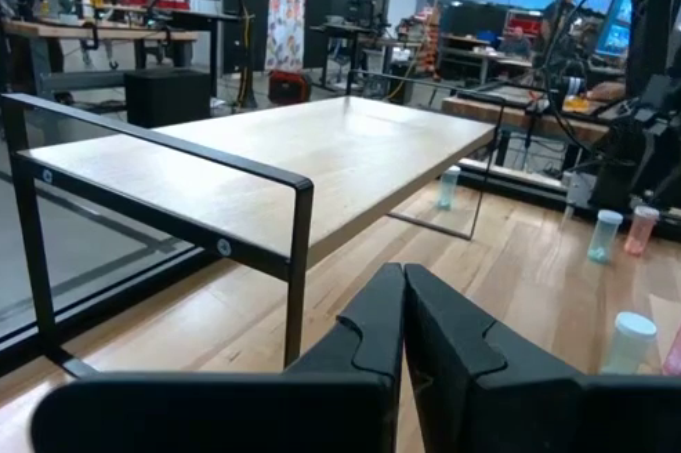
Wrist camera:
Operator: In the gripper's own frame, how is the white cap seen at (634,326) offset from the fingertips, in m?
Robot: 0.18 metres right / 0.13 metres down / 0.17 metres forward
